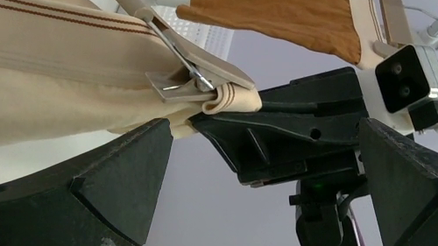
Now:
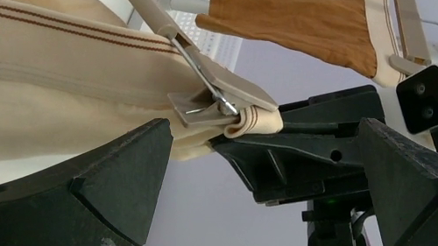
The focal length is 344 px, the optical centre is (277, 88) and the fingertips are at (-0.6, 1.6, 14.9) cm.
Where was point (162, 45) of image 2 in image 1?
[138, 27]
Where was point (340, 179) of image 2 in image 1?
[321, 157]
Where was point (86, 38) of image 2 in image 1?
[63, 21]
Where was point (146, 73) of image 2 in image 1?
[124, 54]
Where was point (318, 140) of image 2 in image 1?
[297, 119]
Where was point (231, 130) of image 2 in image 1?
[209, 106]
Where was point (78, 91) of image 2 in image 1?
[58, 74]
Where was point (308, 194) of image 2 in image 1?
[291, 174]
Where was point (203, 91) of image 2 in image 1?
[181, 69]
